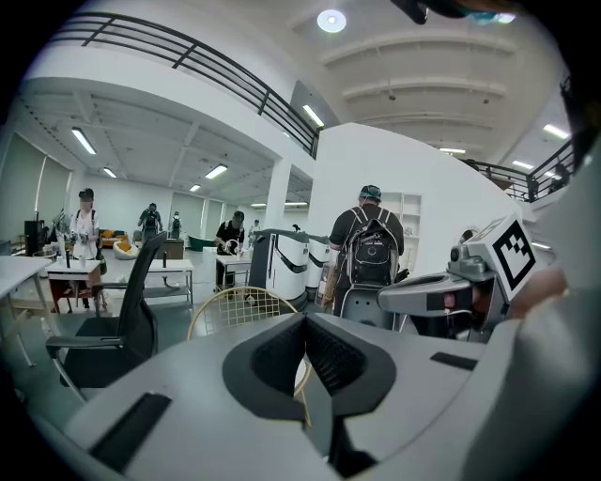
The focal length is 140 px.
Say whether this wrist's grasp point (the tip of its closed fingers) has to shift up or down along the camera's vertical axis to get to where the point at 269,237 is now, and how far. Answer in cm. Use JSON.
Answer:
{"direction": "up", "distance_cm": 10.5}

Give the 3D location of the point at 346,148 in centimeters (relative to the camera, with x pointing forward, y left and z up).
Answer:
(252.3, -88.5, 188.2)

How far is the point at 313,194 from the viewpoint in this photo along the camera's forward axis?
2978mm

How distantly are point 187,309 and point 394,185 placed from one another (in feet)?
11.260

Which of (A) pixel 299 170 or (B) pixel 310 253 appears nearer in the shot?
(B) pixel 310 253

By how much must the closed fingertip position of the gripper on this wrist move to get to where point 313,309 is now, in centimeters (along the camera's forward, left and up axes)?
(184.5, -14.9, -94.6)

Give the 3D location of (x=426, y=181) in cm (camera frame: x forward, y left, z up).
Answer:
(165.9, -189.3, 90.9)

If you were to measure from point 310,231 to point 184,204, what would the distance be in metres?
5.414

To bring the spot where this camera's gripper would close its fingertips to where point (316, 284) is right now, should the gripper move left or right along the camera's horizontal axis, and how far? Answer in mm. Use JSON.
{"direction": "right", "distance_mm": 221}

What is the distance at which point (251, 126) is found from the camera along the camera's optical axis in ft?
5.431

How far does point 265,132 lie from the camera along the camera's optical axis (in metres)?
1.861

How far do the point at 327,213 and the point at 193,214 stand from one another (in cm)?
548.4

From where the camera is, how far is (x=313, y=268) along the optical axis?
2177 mm

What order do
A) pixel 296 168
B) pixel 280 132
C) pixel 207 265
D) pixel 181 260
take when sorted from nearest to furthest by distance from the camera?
pixel 181 260
pixel 280 132
pixel 296 168
pixel 207 265

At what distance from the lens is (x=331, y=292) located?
2.092m

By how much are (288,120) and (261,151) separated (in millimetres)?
1047

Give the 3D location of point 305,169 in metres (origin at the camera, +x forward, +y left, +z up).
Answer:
(2.772, -0.067, 1.498)

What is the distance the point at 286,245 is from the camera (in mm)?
1667

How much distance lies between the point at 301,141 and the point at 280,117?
28.28 inches

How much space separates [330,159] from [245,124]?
181.1cm

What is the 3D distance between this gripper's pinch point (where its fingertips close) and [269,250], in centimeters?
166.3

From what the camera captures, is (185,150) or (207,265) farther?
(207,265)

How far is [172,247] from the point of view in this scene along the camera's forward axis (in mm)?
3093

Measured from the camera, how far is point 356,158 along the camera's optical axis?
7.802ft

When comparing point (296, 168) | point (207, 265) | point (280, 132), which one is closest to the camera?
point (280, 132)

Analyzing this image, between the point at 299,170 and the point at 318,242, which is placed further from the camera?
the point at 299,170

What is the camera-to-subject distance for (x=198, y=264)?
148.08 inches
